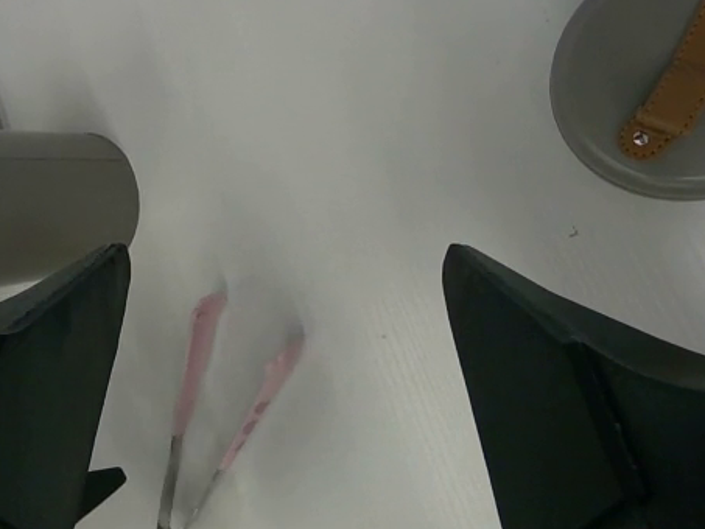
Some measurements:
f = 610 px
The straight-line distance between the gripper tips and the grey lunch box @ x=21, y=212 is 10.4 in.
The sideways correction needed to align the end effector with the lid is 6.2 in to the right.
